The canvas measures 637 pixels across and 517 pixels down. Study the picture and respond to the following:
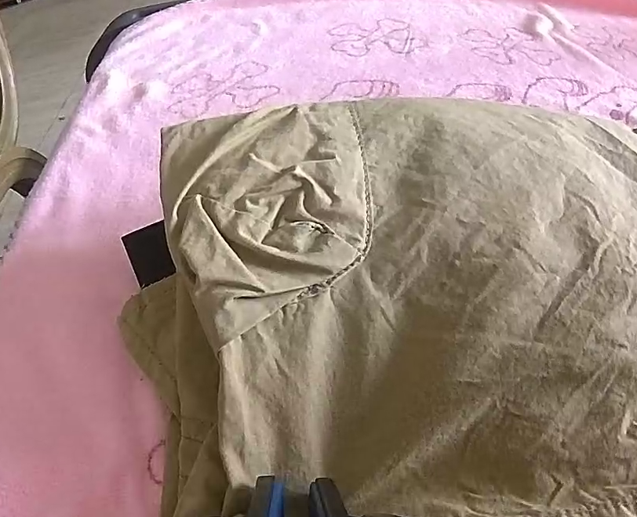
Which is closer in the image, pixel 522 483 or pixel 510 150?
pixel 522 483

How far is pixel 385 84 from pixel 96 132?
173mm

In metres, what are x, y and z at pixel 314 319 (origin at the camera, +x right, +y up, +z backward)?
(-0.001, -0.017, -0.166)

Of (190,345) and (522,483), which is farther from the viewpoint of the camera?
(190,345)

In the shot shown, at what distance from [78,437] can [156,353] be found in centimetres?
4.1

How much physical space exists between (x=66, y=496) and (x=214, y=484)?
0.199 ft

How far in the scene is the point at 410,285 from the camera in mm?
168

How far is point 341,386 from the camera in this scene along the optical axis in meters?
0.158

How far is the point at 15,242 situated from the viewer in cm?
26.6

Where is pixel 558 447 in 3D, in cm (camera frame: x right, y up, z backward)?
(6.5, -4.8, -14.3)

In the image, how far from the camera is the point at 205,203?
0.604ft

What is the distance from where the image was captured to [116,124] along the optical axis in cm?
33.5

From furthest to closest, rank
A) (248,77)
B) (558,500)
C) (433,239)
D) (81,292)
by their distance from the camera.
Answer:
(248,77) → (81,292) → (433,239) → (558,500)

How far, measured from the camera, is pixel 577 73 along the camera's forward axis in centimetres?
35.5

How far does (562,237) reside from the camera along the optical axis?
0.579ft

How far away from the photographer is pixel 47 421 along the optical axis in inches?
7.54

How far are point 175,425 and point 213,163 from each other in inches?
3.45
